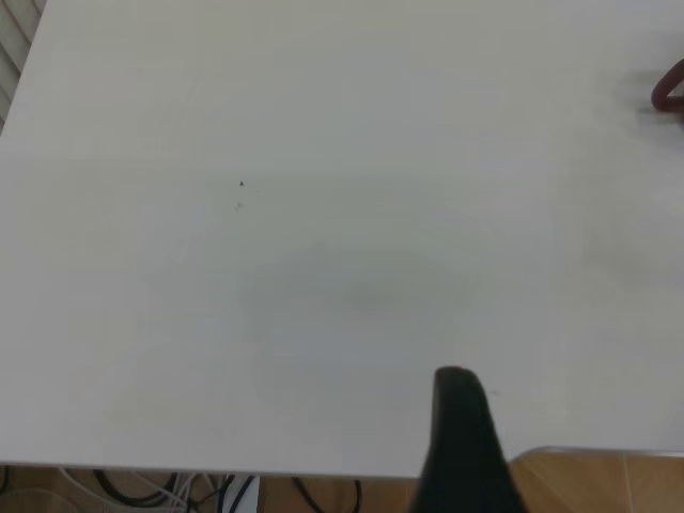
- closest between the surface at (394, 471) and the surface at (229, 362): the surface at (394, 471)
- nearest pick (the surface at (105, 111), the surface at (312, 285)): the surface at (312, 285)
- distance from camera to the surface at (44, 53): 64 centimetres
